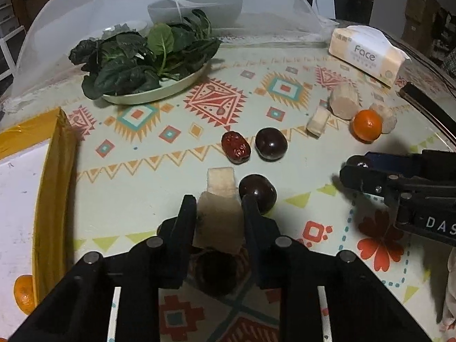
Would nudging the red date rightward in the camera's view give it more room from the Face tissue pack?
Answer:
No.
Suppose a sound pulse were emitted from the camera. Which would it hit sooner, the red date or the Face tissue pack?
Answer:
The red date.
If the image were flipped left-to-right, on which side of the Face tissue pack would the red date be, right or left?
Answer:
Right.
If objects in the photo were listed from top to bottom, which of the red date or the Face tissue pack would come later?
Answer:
The red date.
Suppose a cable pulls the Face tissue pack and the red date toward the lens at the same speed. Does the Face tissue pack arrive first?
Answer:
No.
